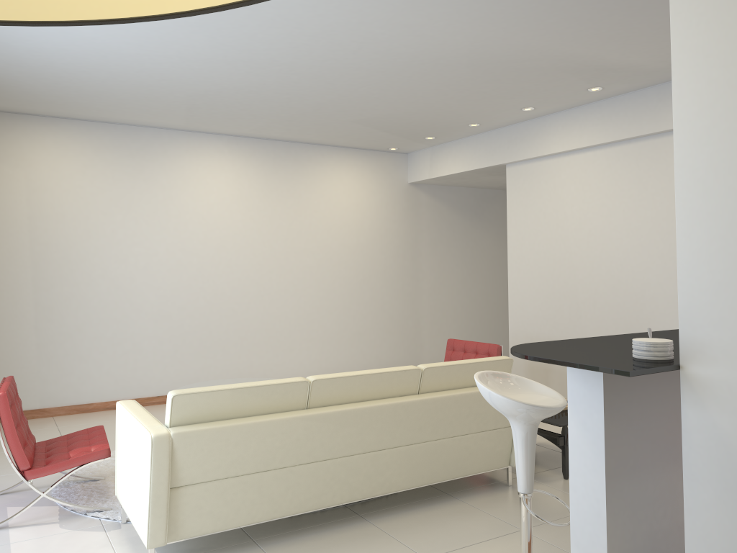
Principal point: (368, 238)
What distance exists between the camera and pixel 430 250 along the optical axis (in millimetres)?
9361

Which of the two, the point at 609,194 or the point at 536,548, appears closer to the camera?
the point at 536,548

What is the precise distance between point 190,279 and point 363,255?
2392 mm

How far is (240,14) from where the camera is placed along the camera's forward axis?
4126 mm

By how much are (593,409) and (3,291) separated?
6084mm

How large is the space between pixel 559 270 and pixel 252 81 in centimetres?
375

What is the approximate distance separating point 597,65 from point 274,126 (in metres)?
3.68

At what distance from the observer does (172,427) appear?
10.7 ft

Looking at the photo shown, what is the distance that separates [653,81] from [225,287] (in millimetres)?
5154

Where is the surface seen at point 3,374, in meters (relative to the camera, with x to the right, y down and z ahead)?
(-3.73, 1.39, 6.51)

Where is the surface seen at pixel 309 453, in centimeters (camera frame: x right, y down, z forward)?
(-33, 121, 359)

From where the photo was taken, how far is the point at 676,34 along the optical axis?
2.22 meters

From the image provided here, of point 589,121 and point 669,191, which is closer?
point 669,191

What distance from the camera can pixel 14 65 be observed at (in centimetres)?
512

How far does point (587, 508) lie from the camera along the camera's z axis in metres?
2.69

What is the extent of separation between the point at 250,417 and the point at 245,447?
0.16m

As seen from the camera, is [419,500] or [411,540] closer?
[411,540]

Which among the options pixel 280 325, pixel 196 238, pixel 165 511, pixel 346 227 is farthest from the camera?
pixel 346 227

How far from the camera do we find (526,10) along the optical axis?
410 cm

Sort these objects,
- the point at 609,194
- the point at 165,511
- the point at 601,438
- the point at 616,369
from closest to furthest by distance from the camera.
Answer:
the point at 616,369 → the point at 601,438 → the point at 165,511 → the point at 609,194

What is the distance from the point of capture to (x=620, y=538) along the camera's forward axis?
2.65m

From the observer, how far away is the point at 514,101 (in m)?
6.38

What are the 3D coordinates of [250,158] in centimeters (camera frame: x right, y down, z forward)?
(-148, -100, 798)
